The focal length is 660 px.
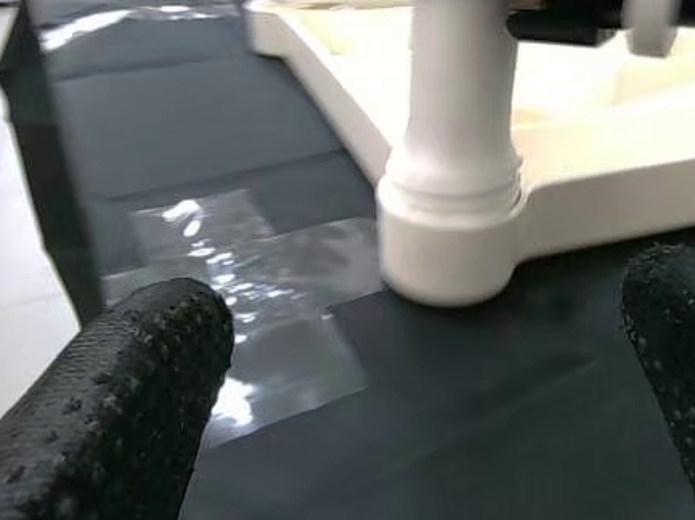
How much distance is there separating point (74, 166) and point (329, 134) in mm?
142

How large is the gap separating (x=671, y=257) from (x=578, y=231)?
0.181 meters

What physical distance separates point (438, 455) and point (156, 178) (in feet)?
0.727

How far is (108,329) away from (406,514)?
0.392 feet

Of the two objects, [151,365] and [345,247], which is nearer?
[151,365]

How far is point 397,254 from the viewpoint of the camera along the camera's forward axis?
24.4cm

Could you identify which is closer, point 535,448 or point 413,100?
point 535,448

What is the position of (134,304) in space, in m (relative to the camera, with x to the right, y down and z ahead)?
(-0.027, 0.006, 0.085)

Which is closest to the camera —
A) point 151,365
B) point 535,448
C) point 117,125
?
point 151,365

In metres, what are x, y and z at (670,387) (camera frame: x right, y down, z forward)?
(0.044, 0.017, 0.087)

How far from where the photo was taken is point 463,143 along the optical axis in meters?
0.219

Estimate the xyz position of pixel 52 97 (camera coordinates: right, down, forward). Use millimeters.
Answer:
(-204, -112, 460)

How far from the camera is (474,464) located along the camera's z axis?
0.185 m

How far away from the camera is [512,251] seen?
0.244 m

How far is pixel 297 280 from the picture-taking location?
0.265 meters

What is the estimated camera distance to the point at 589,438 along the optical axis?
0.191 m

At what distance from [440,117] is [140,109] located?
266 mm

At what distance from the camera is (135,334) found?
0.256 feet

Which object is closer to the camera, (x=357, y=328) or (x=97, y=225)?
(x=357, y=328)

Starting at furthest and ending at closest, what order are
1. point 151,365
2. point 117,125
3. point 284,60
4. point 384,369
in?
point 284,60, point 117,125, point 384,369, point 151,365

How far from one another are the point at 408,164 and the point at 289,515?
121 mm

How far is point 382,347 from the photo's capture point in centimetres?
22.9

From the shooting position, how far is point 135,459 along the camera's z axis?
0.229 ft
